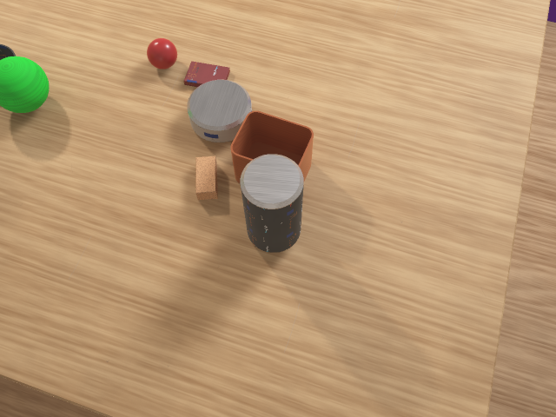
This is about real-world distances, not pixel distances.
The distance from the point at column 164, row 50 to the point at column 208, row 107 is 11.6 centimeters.
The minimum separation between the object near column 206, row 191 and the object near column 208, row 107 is 3.0 centimeters.
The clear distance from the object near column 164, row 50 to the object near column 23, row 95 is 13.7 centimeters.
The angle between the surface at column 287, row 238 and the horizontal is 90°.
